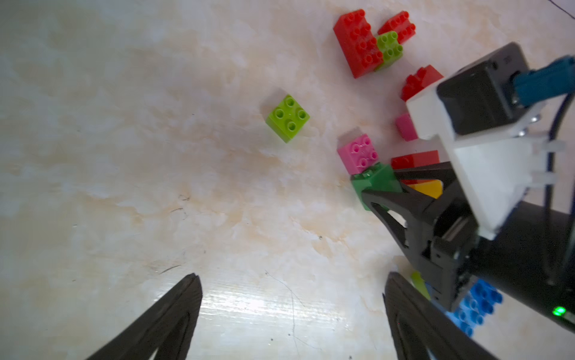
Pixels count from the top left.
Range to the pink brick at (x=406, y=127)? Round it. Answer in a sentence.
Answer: The pink brick at (x=406, y=127) is at a depth of 0.25 m.
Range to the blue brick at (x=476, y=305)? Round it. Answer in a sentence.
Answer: The blue brick at (x=476, y=305) is at a depth of 0.19 m.
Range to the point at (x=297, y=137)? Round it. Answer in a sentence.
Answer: The point at (x=297, y=137) is at a depth of 0.22 m.
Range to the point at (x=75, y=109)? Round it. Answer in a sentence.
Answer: The point at (x=75, y=109) is at a depth of 0.17 m.
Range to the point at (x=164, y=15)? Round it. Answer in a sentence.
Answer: The point at (x=164, y=15) is at a depth of 0.19 m.
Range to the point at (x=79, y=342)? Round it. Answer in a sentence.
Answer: The point at (x=79, y=342) is at a depth of 0.16 m.
